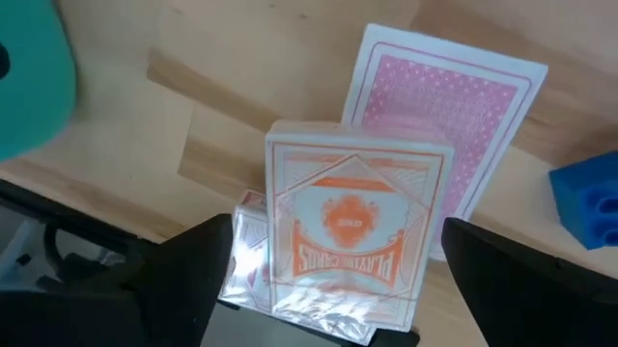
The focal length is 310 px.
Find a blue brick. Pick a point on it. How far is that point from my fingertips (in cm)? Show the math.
Where the fingertips would meet: pixel (340, 228), depth ≈ 10.9 cm
Blue brick: pixel (584, 182), depth ≈ 12.7 cm
Ahead = object depth − fingertip depth = 12.7 − 10.9 = 1.8 cm
Right of the fingertips ≈ 10.2 cm
Down from the fingertips ≈ -1.6 cm
Distance = √(ahead² + right² + down²) = √(1.8² + 10.2² + (-1.6)²) = 10.5 cm
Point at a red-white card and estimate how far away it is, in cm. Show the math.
Position in the image: (435, 86)
Opposite edges: (345, 103), (507, 145)
Apparent size = √((507 − 345)² + (145 − 103)²) = 167 px
Real size ≈ 6.4 cm
Depth = focal length × real size / apparent size = 310 × 6.4 / 167 = 11.9 cm
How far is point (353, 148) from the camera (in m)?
0.108
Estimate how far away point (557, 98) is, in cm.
12.7
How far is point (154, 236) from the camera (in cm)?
18.9
